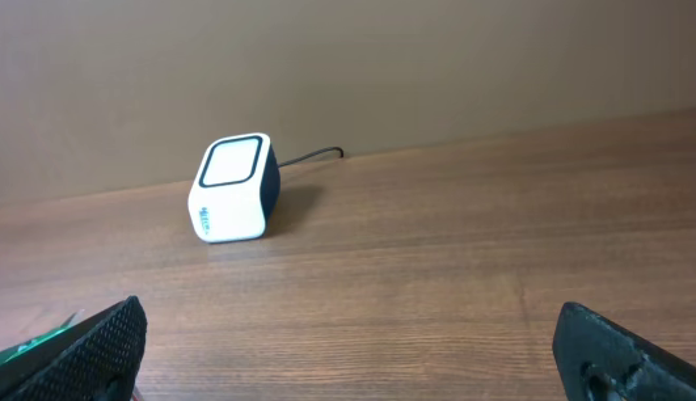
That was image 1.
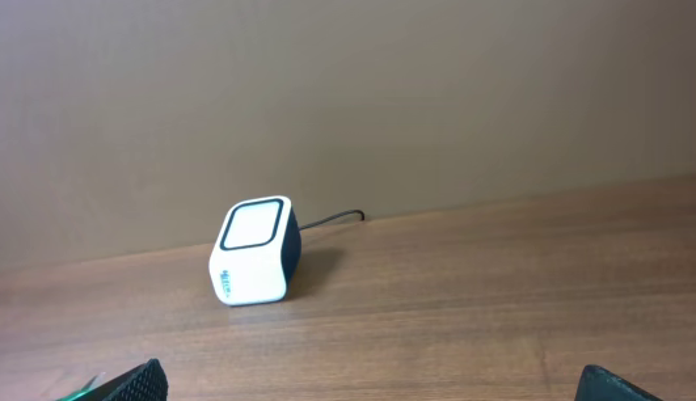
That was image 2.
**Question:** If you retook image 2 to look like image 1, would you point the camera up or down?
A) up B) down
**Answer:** B)

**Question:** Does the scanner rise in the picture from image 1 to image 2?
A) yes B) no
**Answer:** B)

